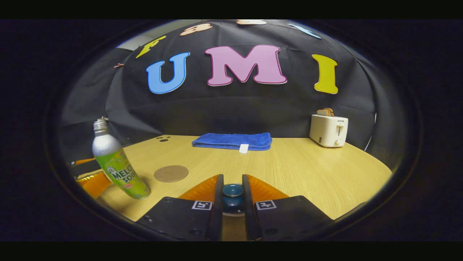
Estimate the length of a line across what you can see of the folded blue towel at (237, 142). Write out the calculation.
Physical size ≈ 34.3 cm
Endpoints: (192, 144), (271, 142)
Size in the image = √((271 - 192)² + (144 - 142)²) = 79 px
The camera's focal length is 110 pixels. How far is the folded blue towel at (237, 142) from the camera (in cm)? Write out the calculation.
Distance from the camera = focal length · physical size / size in the image = 110 · 34.3 / 79 = 47.8 cm
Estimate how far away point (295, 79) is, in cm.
36.7
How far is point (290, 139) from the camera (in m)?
0.511
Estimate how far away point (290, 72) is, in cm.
35.4
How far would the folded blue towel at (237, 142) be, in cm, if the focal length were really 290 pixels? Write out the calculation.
Distance from the camera = focal length · physical size / size in the image = 290 · 34.3 / 79 = 125.9 cm
